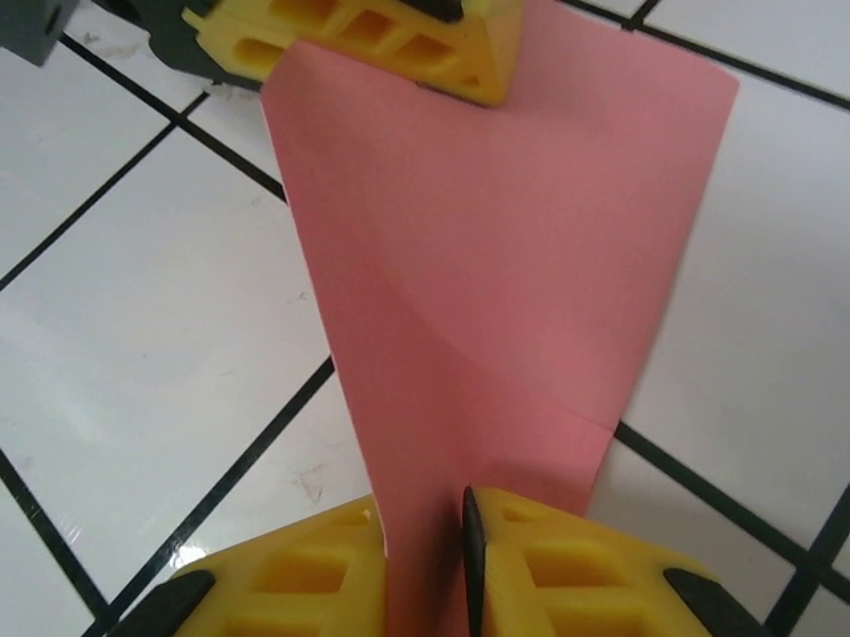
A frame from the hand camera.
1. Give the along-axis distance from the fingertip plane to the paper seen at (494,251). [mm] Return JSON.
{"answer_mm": 50}
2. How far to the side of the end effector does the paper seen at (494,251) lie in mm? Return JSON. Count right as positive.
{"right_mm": 14}
